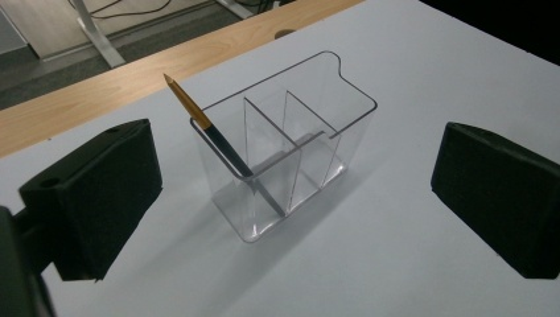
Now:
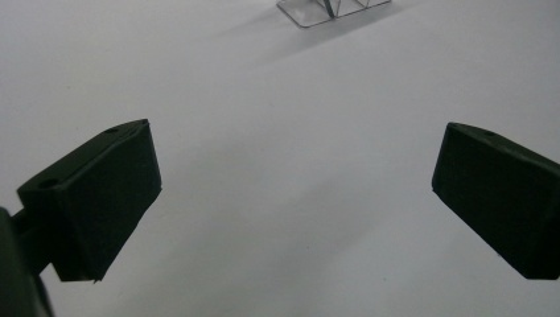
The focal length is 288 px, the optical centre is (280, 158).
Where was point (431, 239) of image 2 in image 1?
out of view
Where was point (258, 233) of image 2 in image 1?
out of view
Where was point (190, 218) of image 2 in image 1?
out of view
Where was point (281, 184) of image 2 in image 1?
out of view
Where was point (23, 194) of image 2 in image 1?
on the gripper
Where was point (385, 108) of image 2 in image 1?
out of view
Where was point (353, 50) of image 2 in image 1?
[312, 274]
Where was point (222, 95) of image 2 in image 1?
out of view
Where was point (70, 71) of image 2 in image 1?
out of view
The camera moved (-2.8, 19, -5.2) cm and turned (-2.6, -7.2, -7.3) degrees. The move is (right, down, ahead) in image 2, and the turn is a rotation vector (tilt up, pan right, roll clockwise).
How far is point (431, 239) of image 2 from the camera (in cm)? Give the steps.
In image 1: out of view, so can't triangulate
Depth by eye ≈ 17.6 cm
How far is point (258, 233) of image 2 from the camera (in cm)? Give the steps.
In image 1: out of view, so can't triangulate
Depth by eye ≈ 17.5 cm
